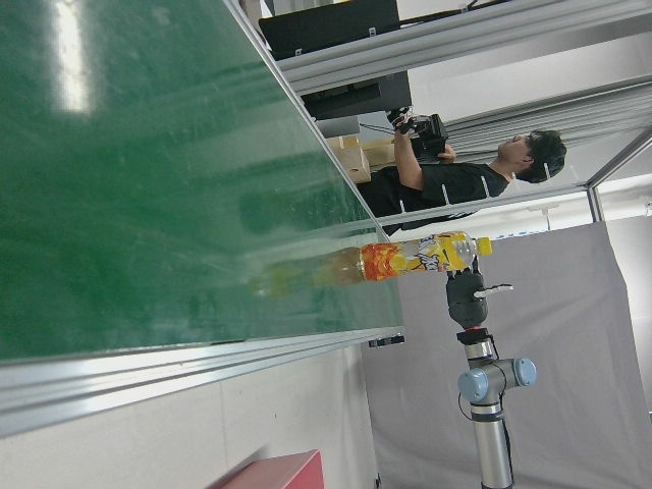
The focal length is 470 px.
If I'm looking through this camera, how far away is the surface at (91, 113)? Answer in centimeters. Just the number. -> 17.5
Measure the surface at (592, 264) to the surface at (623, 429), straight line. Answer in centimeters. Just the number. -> 54.5
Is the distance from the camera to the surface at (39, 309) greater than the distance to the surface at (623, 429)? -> No
